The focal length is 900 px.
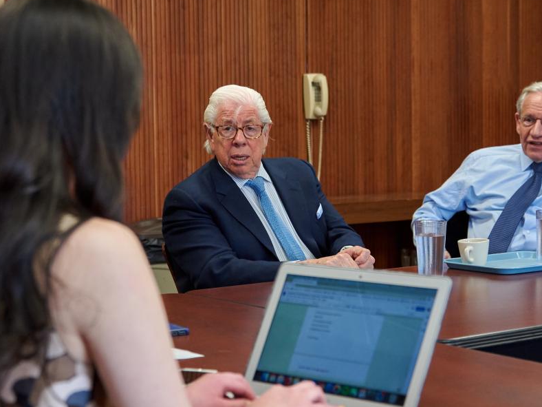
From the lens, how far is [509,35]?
6175 mm

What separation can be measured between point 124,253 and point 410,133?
4.98 metres

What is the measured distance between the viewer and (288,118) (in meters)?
5.11

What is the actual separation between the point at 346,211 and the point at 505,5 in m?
2.34

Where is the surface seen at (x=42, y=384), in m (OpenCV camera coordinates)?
(-0.23, 0.18, 0.89)

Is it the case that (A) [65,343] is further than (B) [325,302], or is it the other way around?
(B) [325,302]

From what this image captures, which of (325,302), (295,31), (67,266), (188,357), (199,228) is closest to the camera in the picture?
(67,266)

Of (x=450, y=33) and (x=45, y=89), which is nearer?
(x=45, y=89)

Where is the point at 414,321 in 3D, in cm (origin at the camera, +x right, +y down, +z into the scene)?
(19, 16, 120)

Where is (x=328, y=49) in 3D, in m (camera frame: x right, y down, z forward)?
(0.33, -0.90, 5.26)

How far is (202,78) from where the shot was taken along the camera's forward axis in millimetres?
4751

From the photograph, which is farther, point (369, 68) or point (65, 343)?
point (369, 68)

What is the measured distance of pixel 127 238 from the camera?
89cm

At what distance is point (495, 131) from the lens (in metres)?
6.14

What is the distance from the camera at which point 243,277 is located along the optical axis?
265cm

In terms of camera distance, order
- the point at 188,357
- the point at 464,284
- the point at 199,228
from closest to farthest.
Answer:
the point at 188,357 → the point at 464,284 → the point at 199,228

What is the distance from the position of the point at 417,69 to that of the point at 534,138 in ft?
6.73

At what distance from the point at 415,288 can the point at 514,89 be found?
17.3ft

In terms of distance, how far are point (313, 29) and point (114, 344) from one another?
449 centimetres

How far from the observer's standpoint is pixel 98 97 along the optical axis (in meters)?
0.91

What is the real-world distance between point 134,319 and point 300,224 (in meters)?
2.26

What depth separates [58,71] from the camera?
2.95ft

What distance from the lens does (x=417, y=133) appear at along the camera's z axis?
574 centimetres
